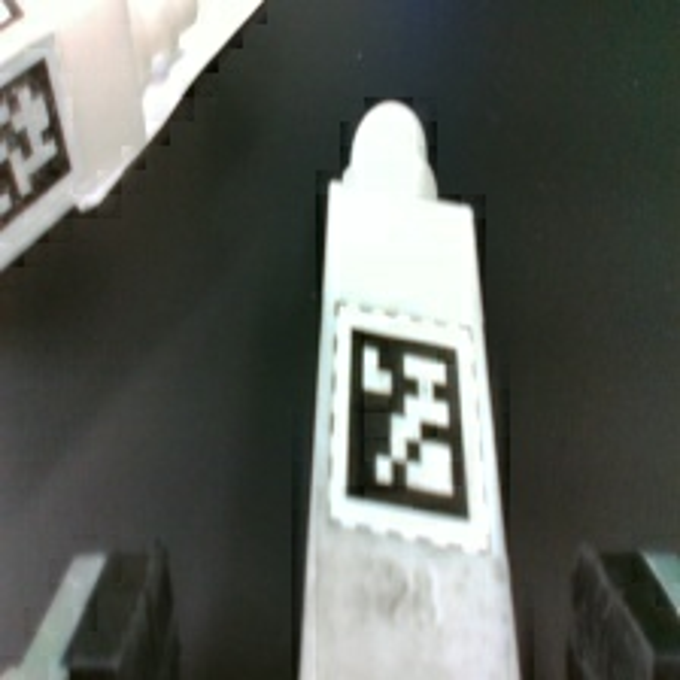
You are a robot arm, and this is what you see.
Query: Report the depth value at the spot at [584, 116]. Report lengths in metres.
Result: 0.167 m
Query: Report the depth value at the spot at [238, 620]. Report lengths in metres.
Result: 0.095 m
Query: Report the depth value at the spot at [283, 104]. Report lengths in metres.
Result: 0.153 m
